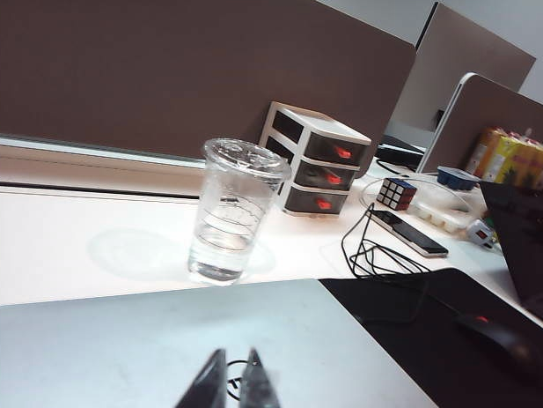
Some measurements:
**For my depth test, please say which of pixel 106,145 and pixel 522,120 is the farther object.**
pixel 522,120

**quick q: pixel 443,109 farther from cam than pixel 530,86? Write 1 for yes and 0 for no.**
0

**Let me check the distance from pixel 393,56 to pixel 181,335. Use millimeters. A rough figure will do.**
738 mm

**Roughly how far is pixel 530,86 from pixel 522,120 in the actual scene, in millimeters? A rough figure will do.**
753 mm

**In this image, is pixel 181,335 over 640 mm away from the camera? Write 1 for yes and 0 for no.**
0

